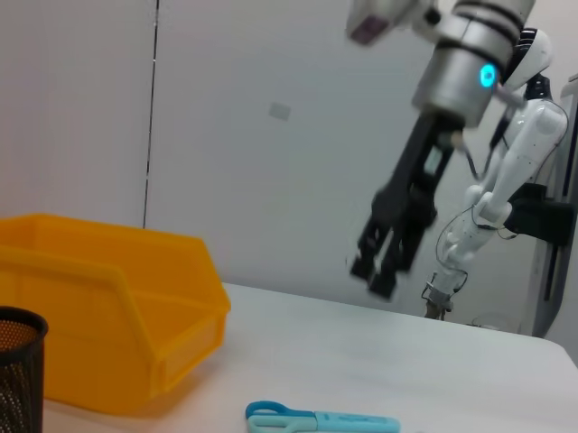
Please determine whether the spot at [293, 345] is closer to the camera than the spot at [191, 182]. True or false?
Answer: True
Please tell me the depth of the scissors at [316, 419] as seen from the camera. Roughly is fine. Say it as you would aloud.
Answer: Seventeen inches
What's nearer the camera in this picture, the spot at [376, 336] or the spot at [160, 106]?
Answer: The spot at [376, 336]
